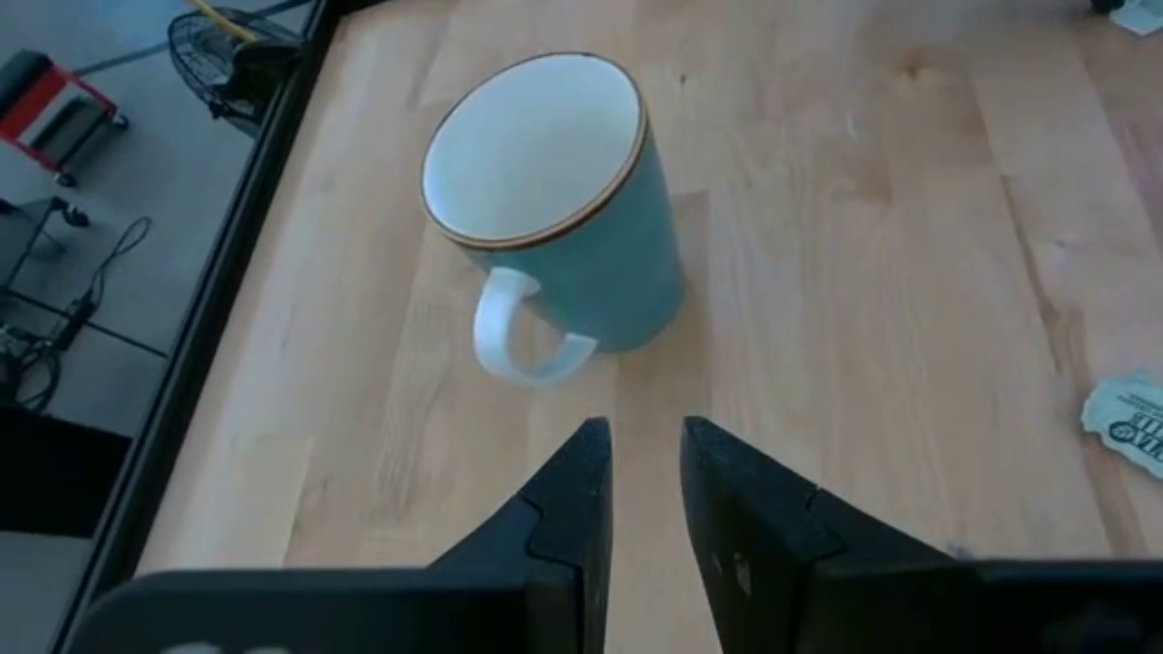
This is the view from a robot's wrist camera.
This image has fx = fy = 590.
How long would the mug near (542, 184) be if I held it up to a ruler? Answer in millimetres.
134 millimetres
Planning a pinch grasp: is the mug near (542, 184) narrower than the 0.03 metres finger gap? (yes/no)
no
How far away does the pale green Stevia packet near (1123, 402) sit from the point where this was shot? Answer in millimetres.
221 millimetres
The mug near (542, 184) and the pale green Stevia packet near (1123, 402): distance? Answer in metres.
0.234 metres
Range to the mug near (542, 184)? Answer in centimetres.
21.3 centimetres
